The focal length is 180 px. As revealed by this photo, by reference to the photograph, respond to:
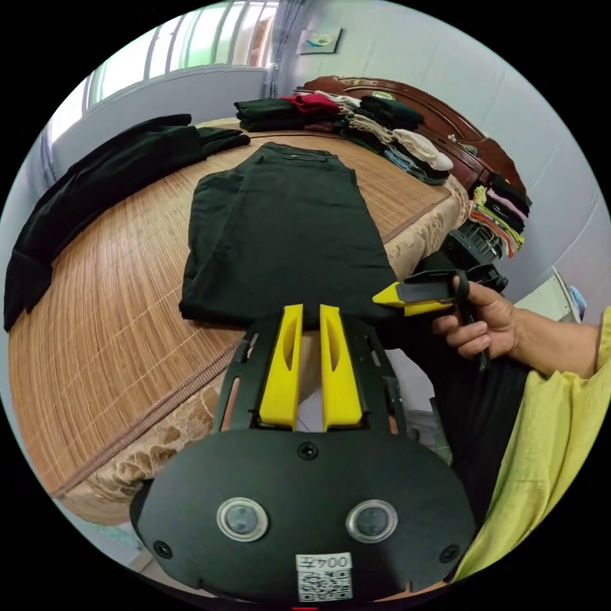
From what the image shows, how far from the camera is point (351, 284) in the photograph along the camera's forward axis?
24.0 centimetres

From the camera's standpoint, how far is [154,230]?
269 millimetres

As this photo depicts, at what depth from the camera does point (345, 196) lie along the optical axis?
0.339 meters

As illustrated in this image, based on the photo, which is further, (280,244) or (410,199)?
(410,199)

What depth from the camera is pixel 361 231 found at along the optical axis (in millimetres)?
292

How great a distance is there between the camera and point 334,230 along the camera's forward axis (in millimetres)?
281

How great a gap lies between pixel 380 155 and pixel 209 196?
1.245 m

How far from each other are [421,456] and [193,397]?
0.725 feet

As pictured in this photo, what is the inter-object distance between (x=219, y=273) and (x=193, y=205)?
21.3cm

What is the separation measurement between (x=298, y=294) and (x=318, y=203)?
0.205 metres

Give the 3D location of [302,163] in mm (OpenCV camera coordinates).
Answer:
(-14, -474, 463)

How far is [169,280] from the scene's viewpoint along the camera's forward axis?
0.750 feet

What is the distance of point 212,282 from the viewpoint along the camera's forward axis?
0.701 feet

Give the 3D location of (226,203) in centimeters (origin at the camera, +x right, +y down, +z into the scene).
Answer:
(-16.0, -21.5, 30.1)

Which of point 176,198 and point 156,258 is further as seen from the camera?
point 176,198

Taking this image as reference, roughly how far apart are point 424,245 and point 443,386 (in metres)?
0.393

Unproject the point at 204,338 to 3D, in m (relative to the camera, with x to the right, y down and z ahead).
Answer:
(-0.128, 0.033, 0.203)

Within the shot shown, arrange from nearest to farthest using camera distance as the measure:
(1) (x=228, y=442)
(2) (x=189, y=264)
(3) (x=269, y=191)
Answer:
(1) (x=228, y=442) → (2) (x=189, y=264) → (3) (x=269, y=191)

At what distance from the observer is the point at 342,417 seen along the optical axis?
0.206ft

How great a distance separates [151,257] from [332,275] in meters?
0.317

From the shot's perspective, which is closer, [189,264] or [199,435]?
[199,435]

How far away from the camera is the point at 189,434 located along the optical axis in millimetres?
159

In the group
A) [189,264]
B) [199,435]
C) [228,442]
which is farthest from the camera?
[189,264]
